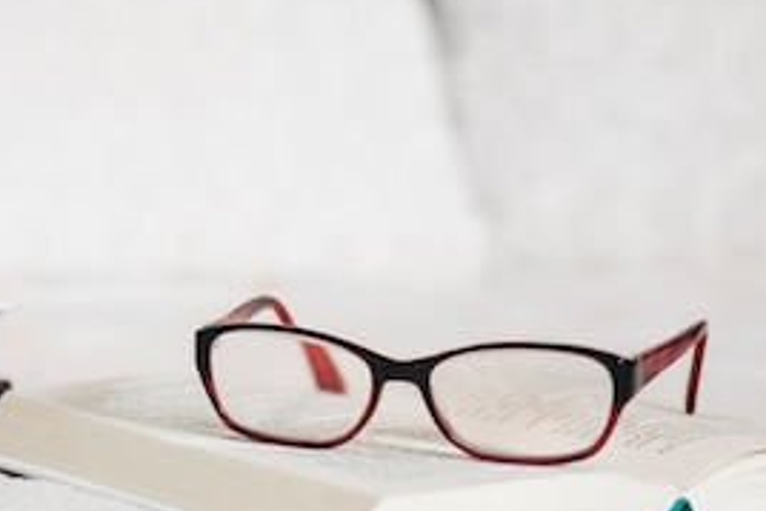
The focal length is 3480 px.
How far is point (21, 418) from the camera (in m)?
0.990
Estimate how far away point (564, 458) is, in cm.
92.1
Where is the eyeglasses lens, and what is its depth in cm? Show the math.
Location: (524, 401)
Edges: (433, 395), (610, 406)
Span in the image = √((610 − 433)² + (406 − 395)²) = 177 px
Physical span ≈ 5.1 cm
Distance from the camera = focal length × physical span ÷ span in the image = 3480 × 5.1 ÷ 177 = 100.3 cm
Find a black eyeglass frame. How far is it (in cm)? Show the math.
Location: (418, 375)
Edges: (201, 369), (698, 386)
Span in the image = √((698 − 201)² + (386 − 369)²) = 497 px
Physical span ≈ 13.4 cm
Distance from the camera = focal length × physical span ÷ span in the image = 3480 × 13.4 ÷ 497 = 93.8 cm
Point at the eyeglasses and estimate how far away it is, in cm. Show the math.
Location: (450, 389)
Edges: (198, 372), (695, 401)
Span in the image = √((695 − 198)² + (401 − 372)²) = 498 px
Physical span ≈ 14.4 cm
Distance from the camera = focal length × physical span ÷ span in the image = 3480 × 14.4 ÷ 498 = 100.6 cm
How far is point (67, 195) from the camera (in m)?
1.513
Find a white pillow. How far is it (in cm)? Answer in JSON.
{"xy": [81, 18], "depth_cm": 155.2}
